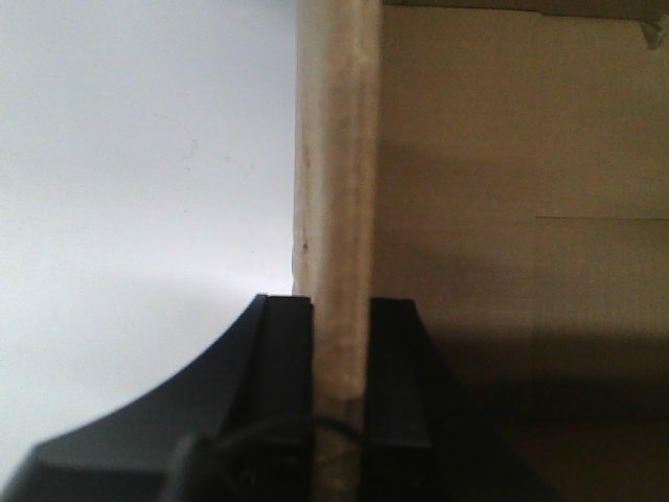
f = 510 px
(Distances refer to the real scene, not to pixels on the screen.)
Straight-line distance, pixel (366, 240) to pixel (59, 329): 35.2 cm.
In this image, the depth of pixel (19, 389) is roughly 35.8 cm.
From the lens, pixel (500, 209) is about 32.7 cm away.
Of pixel (27, 240) and pixel (436, 407), the lower depth value goes to pixel (436, 407).
Comparing how far pixel (366, 240) and pixel (59, 329) are from the camera, the nearer is pixel (366, 240).
The depth of pixel (217, 198) is 38.6 cm.
Between pixel (436, 407) and pixel (217, 198), the distance is 32.3 cm.
